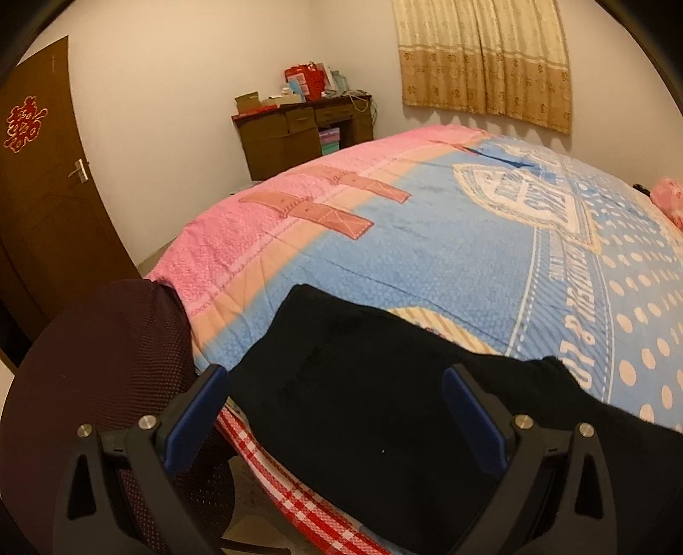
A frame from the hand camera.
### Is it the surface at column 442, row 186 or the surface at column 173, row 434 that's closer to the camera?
The surface at column 173, row 434

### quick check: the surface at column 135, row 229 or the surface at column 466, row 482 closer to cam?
The surface at column 466, row 482

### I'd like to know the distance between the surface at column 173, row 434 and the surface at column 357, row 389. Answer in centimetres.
Approximately 14.6 centimetres

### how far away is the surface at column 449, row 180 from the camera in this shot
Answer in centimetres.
Approximately 43.3 centimetres

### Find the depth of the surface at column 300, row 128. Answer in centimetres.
Approximately 156.6 centimetres

